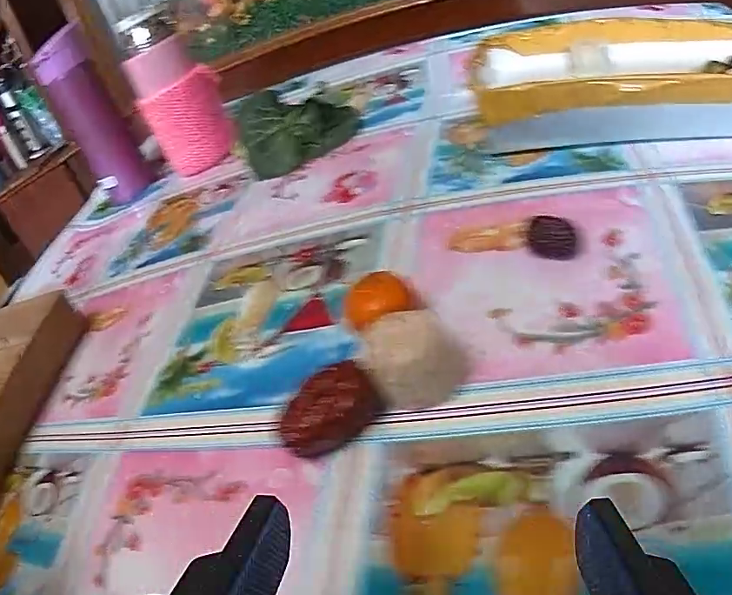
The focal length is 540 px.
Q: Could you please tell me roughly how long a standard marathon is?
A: A standard marathon is about 42.2 kilometres long.
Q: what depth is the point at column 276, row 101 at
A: 441mm
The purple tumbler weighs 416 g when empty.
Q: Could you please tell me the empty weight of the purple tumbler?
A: 416 g
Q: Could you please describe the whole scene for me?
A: A table is covered with a colourful cloth printed with tropical scenes, fruit and flowers, and a few small items, including a wrinkled red date and a round orange object, lie near the middle. Towards the back are a purple tumbler, a pink bottle in a knitted cover, some green leaves and a long yellow-edged container. Two dark gripper fingers reach in from the bottom, and part of a cardboard box shows on the left.
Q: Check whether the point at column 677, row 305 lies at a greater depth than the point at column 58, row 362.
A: No
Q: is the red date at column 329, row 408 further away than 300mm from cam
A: No
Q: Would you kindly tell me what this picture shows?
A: It shows a robot gripper's view of a brightly patterned tablecloth with small food-like items, drink containers and leafy greens on it.
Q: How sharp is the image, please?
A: Somewhat blurry
